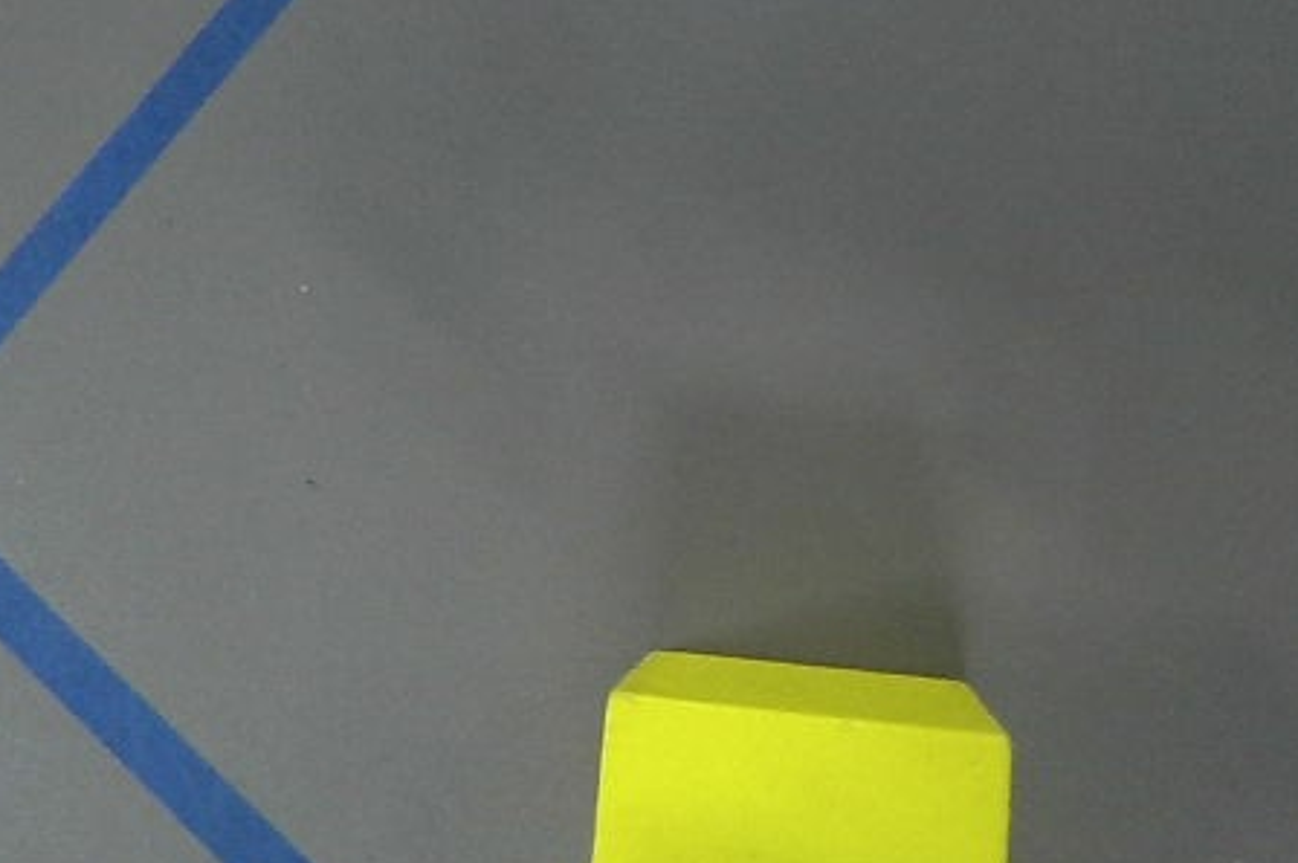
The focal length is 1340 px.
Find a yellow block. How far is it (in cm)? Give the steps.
Pixel: (792, 803)
Edges: (601, 799), (1006, 799)
Apparent size = 1006 - 601 = 405 px
Real size ≈ 5.1 cm
Distance = focal length * real size / apparent size = 1340 * 5.1 / 405 = 16.9 cm
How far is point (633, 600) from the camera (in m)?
0.225
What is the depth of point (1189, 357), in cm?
22.1
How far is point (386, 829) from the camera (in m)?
0.224
